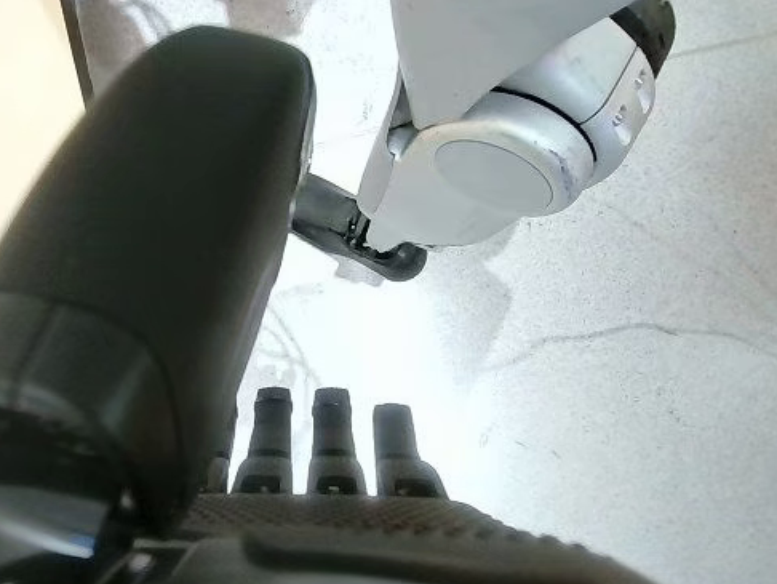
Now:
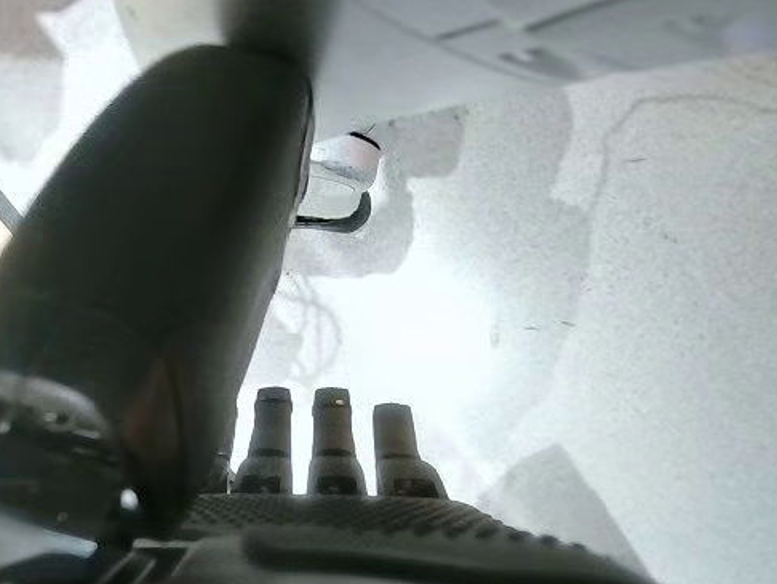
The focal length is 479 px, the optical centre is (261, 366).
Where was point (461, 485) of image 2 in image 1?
hidden
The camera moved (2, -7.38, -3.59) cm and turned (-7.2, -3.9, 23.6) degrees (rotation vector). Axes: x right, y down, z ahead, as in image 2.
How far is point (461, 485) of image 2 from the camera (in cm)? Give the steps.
In image 1: hidden, so can't triangulate
Depth by eye ≈ 73.4 cm
